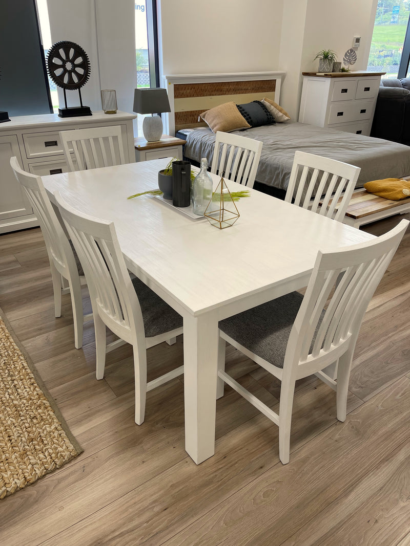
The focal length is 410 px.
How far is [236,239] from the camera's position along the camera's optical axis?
1689 mm

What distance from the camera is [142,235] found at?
67.6 inches

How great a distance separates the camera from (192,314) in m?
1.25

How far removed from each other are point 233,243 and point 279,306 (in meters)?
0.33

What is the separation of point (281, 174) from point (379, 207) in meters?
0.82

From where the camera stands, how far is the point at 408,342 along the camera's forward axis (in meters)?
2.28

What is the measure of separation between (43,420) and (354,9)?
5.89 meters

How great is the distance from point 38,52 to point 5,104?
53 centimetres

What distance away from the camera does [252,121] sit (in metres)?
4.59

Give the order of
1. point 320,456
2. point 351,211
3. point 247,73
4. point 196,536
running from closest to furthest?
point 196,536 → point 320,456 → point 351,211 → point 247,73

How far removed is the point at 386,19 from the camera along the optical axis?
6281mm

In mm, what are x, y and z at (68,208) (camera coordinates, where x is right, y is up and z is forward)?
(-463, 221, 1401)

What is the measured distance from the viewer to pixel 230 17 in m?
4.59

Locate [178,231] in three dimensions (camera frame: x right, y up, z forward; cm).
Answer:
(-11, 18, 176)

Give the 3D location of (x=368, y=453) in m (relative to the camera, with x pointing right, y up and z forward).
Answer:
(0.65, -0.72, 1.66)

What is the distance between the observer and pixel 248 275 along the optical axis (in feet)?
4.66

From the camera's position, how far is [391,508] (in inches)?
57.3

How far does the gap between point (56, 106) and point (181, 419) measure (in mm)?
3288

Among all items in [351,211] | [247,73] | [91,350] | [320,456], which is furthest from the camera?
[247,73]

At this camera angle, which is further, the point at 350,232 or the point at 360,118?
the point at 360,118

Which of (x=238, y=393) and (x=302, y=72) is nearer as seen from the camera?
(x=238, y=393)

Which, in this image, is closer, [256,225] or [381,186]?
[256,225]

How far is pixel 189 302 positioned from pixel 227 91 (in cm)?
417
